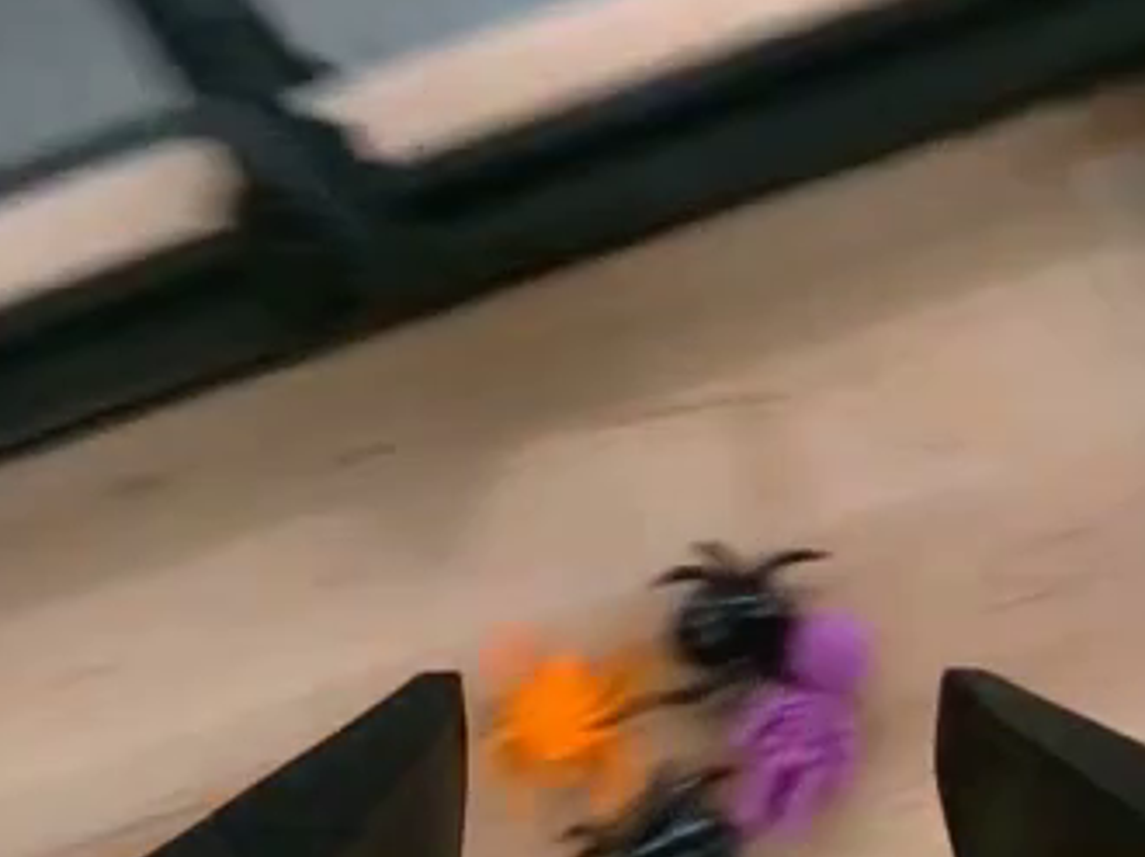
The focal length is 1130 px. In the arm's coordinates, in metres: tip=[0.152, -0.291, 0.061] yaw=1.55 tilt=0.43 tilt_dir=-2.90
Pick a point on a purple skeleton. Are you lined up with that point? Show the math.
Purple skeleton: at (792, 744)
Where the gripper would land: (730, 665)
Offset right in the image ≈ 0.009 m
Offset up in the image ≈ -0.012 m
Image right, in the arm's axes = (cos(yaw), sin(yaw)) = (cos(1.55), sin(1.55)) = (0.021, 1.000)
Image up, in the arm's axes = (-sin(yaw), cos(yaw)) = (-1.000, 0.021)
Move = offset right * image right + offset up * image up = 0.009 * (0.021, 1.000) + (-0.012) * (-1.000, 0.021) = (0.012, 0.009) m
Goal = tip + move = (0.152, -0.291) + (0.012, 0.009) = (0.164, -0.282) m
Length of the move = sqrt(0.012^2 + 0.009^2) = 0.015 m
Lined up (within 0.02 m)? 0.015 < 0.02, so yes
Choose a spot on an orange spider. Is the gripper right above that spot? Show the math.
Orange spider: at (563, 699)
Where the gripper would land: (730, 665)
Offset right in the image ≈ -0.026 m
Offset up in the image ≈ -0.006 m
Image right, in the arm's axes = (cos(yaw), sin(yaw)) = (cos(1.55), sin(1.55)) = (0.021, 1.000)
Image up, in the arm's axes = (-sin(yaw), cos(yaw)) = (-1.000, 0.021)
Move = offset right * image right + offset up * image up = -0.026 * (0.021, 1.000) + (-0.006) * (-1.000, 0.021) = (0.005, -0.026) m
Goal = tip + move = (0.152, -0.291) + (0.005, -0.026) = (0.157, -0.317) m
Length of the move = sqrt(0.005^2 + (-0.026)^2) = 0.026 m
Lined up (within 0.02 m)? 0.026 >= 0.02, so no
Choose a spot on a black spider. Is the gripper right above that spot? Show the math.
Black spider: at (671, 848)
Where the gripper would land: (730, 665)
Offset right in the image ≈ -0.009 m
Offset up in the image ≈ -0.029 m
Image right, in the arm's axes = (cos(yaw), sin(yaw)) = (cos(1.55), sin(1.55)) = (0.021, 1.000)
Image up, in the arm's axes = (-sin(yaw), cos(yaw)) = (-1.000, 0.021)
Move = offset right * image right + offset up * image up = -0.009 * (0.021, 1.000) + (-0.029) * (-1.000, 0.021) = (0.029, -0.010) m
Goal = tip + move = (0.152, -0.291) + (0.029, -0.010) = (0.181, -0.301) m
Length of the move = sqrt(0.029^2 + (-0.010)^2) = 0.031 m
Lined up (within 0.02 m)? 0.031 >= 0.02, so no
